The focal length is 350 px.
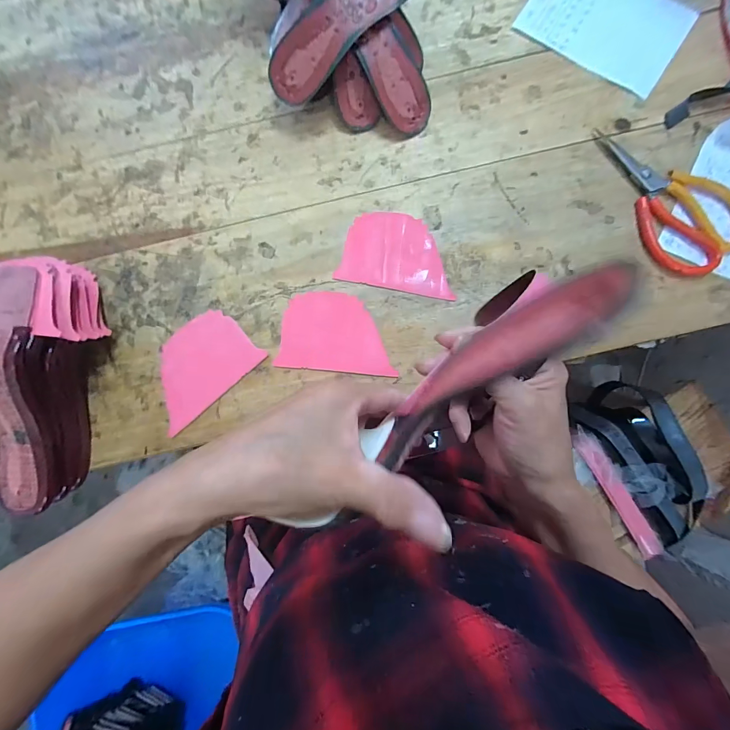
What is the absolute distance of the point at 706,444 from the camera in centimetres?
56.6

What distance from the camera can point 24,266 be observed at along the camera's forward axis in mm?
348

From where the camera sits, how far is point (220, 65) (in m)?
0.431

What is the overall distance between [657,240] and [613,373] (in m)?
0.789

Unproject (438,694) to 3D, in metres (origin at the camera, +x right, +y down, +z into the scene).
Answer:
(0.033, 0.149, 0.158)

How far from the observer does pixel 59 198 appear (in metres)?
0.420

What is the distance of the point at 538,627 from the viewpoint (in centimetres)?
18.5

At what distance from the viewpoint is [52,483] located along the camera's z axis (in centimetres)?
34.2

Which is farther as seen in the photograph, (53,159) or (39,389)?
(53,159)

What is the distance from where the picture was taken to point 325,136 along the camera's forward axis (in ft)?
1.362

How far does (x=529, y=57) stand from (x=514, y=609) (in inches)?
22.39

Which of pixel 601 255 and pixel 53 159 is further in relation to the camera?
pixel 53 159

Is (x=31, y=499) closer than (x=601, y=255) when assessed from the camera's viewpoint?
Yes

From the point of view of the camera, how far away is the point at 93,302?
38.0 cm

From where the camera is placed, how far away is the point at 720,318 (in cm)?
38.3

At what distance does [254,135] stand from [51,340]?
1.039ft

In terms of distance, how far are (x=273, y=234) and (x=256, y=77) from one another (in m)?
0.205

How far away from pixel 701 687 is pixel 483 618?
0.315 ft

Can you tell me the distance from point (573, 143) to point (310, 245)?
1.082 feet

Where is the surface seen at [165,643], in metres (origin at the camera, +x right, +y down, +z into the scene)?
(-0.593, 0.830, 1.033)

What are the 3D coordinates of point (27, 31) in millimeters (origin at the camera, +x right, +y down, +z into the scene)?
(-433, -427, 445)

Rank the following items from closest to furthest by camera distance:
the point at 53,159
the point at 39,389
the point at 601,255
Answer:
the point at 39,389
the point at 601,255
the point at 53,159

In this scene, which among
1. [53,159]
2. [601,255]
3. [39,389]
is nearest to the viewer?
[39,389]
